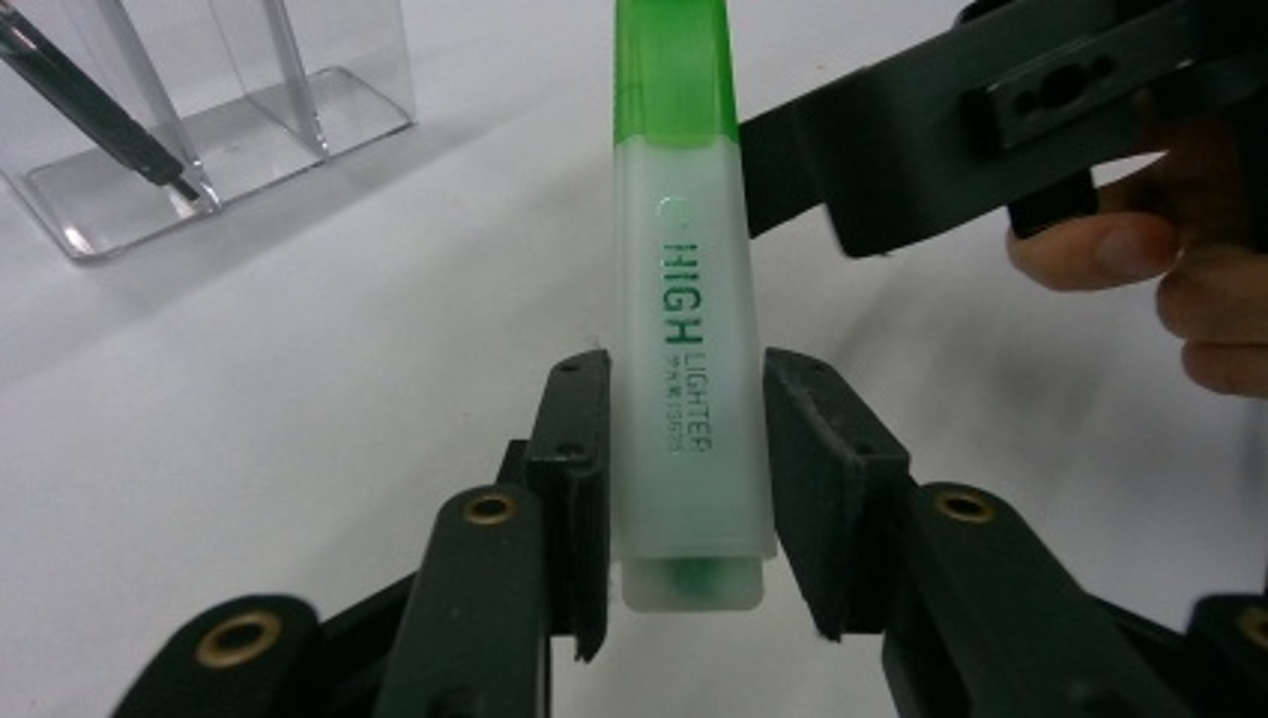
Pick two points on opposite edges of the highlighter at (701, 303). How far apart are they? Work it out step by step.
True span ≈ 1.9 cm
Edge pixels: (617, 307), (752, 302)
Span in pixels = √((752 - 617)² + (307 - 302)²) = 135 px
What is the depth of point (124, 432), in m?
0.166
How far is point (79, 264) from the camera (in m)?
0.199
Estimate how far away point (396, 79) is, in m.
0.242
